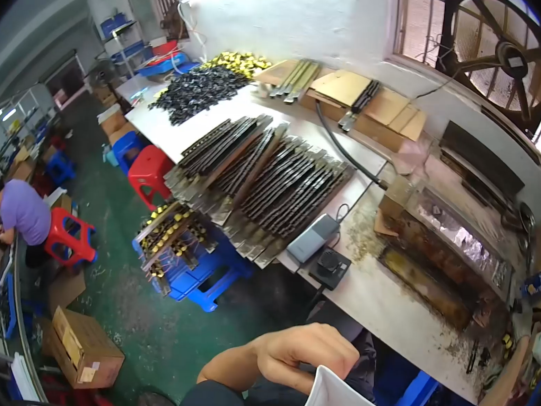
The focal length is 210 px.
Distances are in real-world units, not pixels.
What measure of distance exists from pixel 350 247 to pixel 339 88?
23.23 inches

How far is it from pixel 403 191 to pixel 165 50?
6.838 ft

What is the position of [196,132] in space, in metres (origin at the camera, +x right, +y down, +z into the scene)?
(-0.285, -0.272, 0.758)

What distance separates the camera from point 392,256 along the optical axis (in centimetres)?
45.4

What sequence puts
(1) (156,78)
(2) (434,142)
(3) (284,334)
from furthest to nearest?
(1) (156,78) → (2) (434,142) → (3) (284,334)

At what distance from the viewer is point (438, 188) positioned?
0.544 metres

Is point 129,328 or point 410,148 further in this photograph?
point 129,328

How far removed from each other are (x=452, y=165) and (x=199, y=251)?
1.042 meters

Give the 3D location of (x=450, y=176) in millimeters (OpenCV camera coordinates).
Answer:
(648, -100, 560)

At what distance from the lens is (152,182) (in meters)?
1.214

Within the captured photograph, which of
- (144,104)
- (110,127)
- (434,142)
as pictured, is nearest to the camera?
(434,142)

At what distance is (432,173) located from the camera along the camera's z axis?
1.903ft

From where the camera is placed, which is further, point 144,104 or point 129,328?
point 144,104

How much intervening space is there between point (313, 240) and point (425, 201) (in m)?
0.311

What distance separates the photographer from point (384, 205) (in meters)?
0.467

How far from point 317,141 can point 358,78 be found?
39.2cm

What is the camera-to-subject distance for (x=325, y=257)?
0.442 m

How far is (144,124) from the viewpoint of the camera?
102.0cm

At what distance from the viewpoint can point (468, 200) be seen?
1.642 feet

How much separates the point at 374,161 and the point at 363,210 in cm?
20.1

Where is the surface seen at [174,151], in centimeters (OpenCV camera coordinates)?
(-34.3, -18.6, 70.1)

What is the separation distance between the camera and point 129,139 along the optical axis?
60.01 inches

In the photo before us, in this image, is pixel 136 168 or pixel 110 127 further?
pixel 110 127
